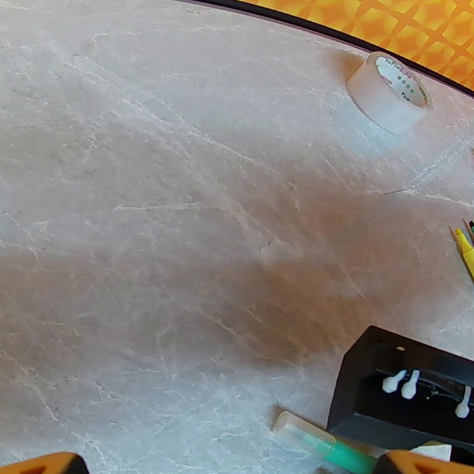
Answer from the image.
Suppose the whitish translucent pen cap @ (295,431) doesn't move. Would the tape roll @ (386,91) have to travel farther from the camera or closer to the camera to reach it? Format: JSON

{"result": "closer"}

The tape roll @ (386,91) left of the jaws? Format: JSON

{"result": false}

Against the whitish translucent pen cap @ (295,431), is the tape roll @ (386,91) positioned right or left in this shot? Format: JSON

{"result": "right"}

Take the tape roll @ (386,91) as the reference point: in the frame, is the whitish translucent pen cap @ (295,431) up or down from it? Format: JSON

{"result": "down"}

